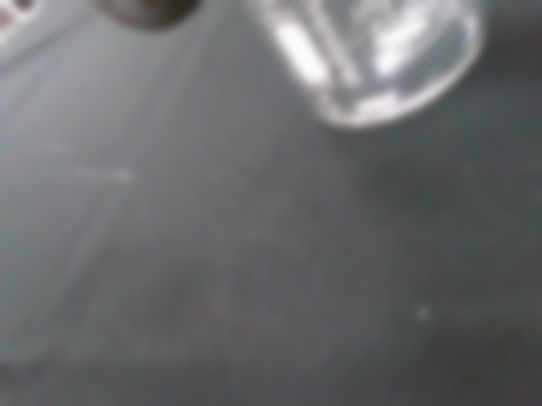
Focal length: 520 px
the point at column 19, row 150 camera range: 36.7 cm
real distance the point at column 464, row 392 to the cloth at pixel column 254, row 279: 7.0 cm
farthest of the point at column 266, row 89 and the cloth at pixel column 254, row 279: the point at column 266, row 89
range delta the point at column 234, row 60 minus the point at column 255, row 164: 7.0 cm
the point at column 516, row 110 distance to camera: 14.3 cm
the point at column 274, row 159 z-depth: 19.1 cm
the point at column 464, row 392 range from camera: 10.5 cm
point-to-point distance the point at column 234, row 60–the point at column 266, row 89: 4.7 cm
